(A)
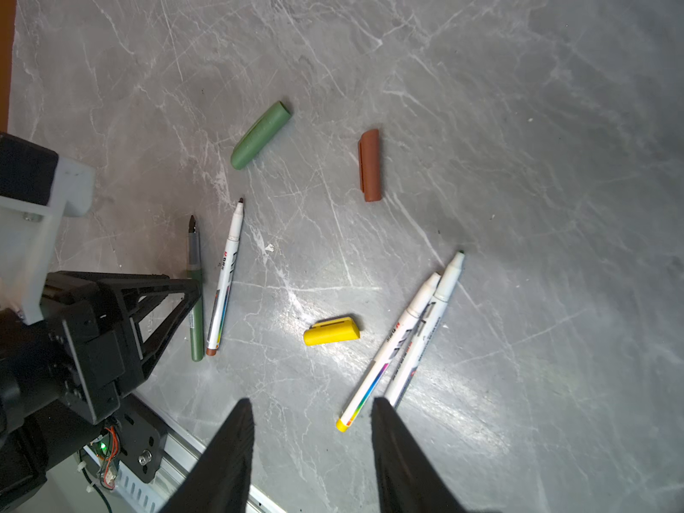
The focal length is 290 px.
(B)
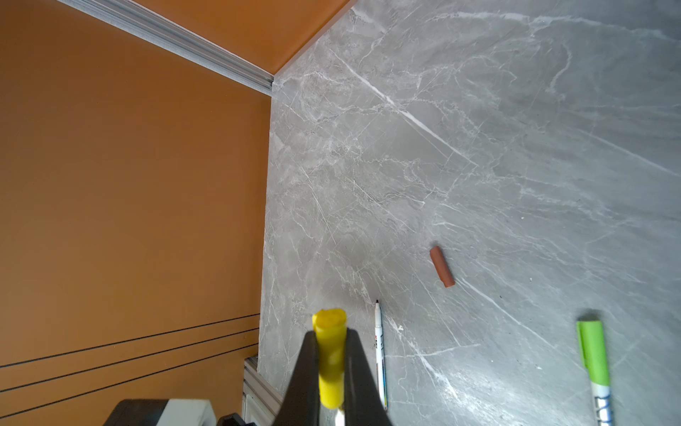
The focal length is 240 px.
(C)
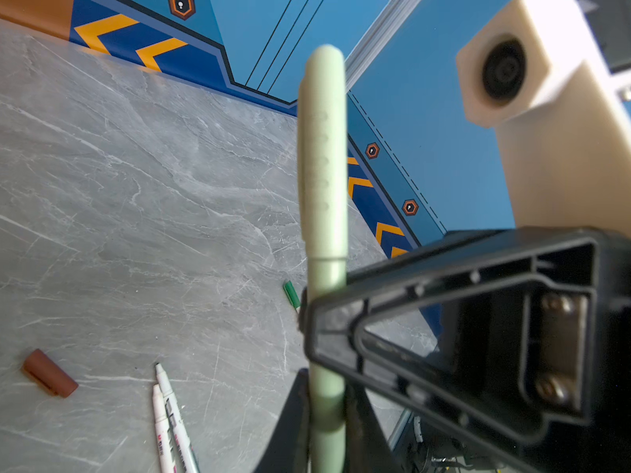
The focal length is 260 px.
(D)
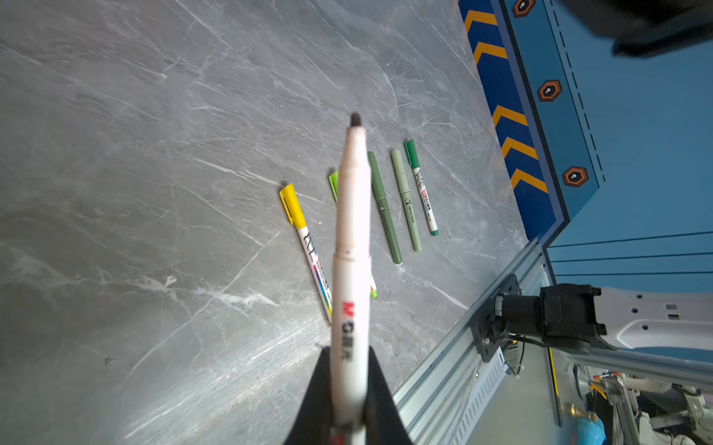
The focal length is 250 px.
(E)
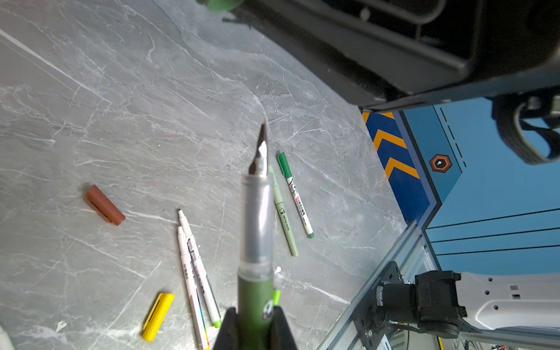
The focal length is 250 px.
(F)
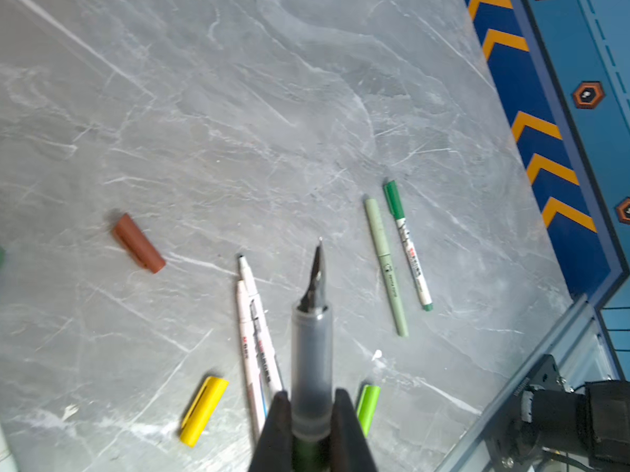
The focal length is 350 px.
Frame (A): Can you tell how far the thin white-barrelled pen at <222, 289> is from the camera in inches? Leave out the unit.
9.1
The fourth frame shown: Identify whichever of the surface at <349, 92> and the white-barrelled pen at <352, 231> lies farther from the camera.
surface at <349, 92>
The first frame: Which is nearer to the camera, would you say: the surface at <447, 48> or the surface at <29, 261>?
surface at <29, 261>
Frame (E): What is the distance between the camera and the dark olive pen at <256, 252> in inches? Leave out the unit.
3.0
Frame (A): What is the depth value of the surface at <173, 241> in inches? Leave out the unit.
10.0
